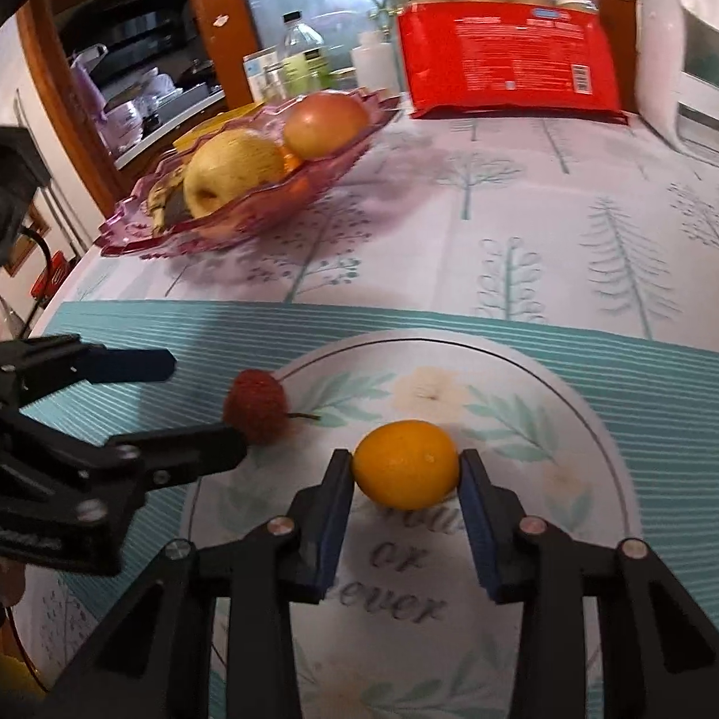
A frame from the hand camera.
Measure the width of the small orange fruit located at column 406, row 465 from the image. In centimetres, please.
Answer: 3.4
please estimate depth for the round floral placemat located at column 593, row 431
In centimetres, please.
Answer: 13.5
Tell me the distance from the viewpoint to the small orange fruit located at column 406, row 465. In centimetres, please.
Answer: 10.5
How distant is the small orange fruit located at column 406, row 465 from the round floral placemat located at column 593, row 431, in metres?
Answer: 0.087
